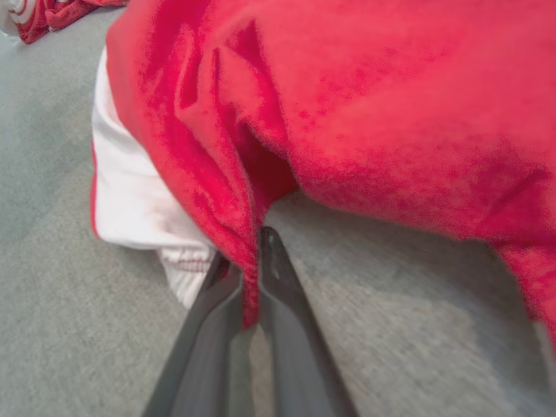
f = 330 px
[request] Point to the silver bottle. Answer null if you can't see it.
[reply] null
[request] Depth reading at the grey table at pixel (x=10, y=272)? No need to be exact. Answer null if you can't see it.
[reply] 0.13 m
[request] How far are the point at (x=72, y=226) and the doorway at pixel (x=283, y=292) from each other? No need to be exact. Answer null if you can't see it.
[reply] null
